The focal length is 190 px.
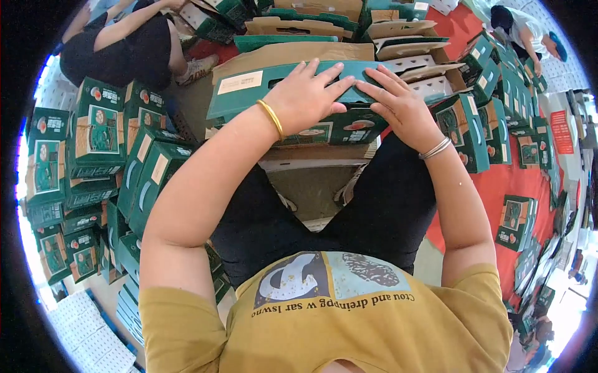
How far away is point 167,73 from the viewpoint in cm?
57.7

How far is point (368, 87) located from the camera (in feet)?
0.812

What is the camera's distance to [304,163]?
512mm

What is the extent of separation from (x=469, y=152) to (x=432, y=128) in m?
0.553

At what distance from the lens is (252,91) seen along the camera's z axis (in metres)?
0.269

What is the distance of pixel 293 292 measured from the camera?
19.6 centimetres

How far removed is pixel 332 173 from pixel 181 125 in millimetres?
731

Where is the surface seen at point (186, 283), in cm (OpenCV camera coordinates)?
(-13.7, 10.2, 15.6)

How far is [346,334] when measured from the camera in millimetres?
153

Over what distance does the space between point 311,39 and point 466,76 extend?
2.586 ft

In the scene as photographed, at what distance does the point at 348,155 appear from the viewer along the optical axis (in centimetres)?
50.1

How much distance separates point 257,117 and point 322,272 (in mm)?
208

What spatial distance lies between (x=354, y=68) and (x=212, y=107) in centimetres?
26.0

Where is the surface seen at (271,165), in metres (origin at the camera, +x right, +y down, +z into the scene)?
(-0.112, -0.065, 0.498)

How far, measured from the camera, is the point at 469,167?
1.882 ft

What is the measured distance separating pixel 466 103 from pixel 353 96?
25.19 inches

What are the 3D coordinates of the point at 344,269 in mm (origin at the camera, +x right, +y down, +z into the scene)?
(39, 102, 229)

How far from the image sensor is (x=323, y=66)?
0.273m
